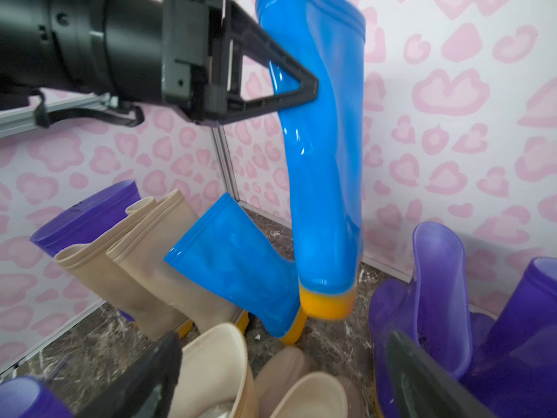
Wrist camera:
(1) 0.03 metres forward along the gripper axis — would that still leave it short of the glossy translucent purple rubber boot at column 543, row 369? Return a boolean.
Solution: True
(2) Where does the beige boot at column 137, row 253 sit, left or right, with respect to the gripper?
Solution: Left for the beige boot at column 137, row 253.
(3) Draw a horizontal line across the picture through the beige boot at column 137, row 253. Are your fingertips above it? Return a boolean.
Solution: False.
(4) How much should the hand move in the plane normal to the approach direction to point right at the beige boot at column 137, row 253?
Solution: Aligning the claw with the beige boot at column 137, row 253 in the tool frame takes 219 millimetres to the left and 122 millimetres down.
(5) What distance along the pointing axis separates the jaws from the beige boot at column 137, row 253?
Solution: 221 millimetres or so.
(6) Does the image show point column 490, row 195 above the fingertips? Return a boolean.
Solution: True.
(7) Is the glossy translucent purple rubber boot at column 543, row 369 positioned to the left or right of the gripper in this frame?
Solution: Right!
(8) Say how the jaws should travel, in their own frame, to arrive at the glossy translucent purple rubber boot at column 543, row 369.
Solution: Move the gripper 216 millimetres to the right, 108 millimetres down and 57 millimetres forward.
